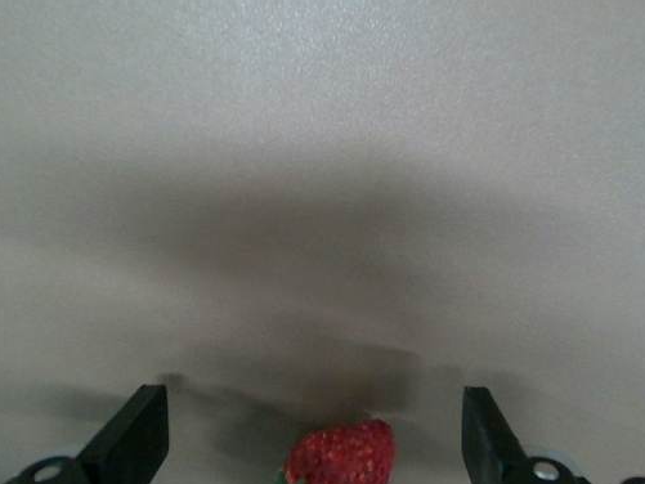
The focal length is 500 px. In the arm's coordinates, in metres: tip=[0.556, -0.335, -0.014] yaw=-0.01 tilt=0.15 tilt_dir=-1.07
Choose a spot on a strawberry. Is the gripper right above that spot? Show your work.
Strawberry: at (339, 466)
Where the gripper would land: (316, 397)
Gap right in the picture ≈ 0.006 m
Gap up in the picture ≈ -0.007 m
Picture right, in the arm's axes = (cos(yaw), sin(yaw)) = (cos(-0.01), sin(-0.01)) = (1.000, -0.010)
Picture up, in the arm's axes = (-sin(yaw), cos(yaw)) = (0.010, 1.000)
Move = gap right × picture right + gap up × picture up = 0.006 × (1.000, -0.010) + (-0.007) × (0.010, 1.000) = (0.006, -0.007) m
Target = tip + move = (0.556, -0.335) + (0.006, -0.007) = (0.562, -0.342) m
Length of the move = √(0.006² + (-0.007)²) = 0.009 m
Lined up (within 0.02 m)? 0.009 < 0.02, so yes
